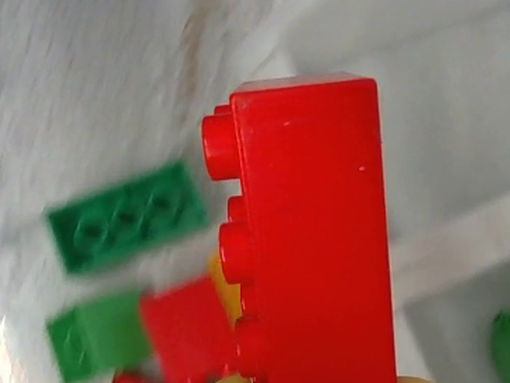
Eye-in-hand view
Query: Looking at the picture, what's the actual width of the lego located at (146, 213)? Reply in plain English.
Result: roughly 3.2 cm
Query: Longest visible extent of the lego located at (146, 213)? Reply in plain English.
Result: Somewhere around 6.3 cm.
Query: what depth is the lego located at (146, 213) at
Reply in plain English.
Result: Roughly 24.0 cm.
